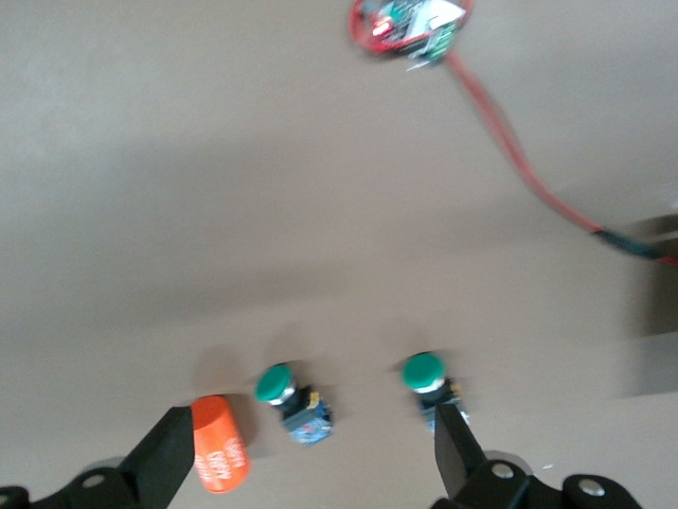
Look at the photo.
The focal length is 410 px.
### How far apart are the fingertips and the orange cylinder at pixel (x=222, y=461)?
271mm

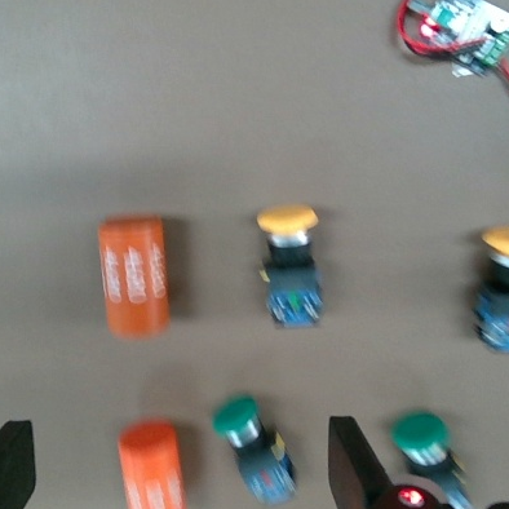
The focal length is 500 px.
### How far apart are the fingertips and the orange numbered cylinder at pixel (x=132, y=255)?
190mm

